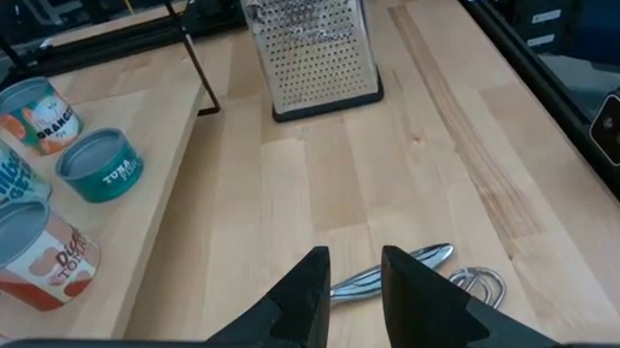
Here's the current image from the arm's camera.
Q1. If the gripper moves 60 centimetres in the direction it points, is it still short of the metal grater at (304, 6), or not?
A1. No

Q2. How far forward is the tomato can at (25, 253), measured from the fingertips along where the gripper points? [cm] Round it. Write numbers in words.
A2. Thirteen centimetres

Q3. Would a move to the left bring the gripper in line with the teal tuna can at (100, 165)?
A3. Yes

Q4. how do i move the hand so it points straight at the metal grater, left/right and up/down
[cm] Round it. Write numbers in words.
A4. Two centimetres to the left, then ten centimetres up

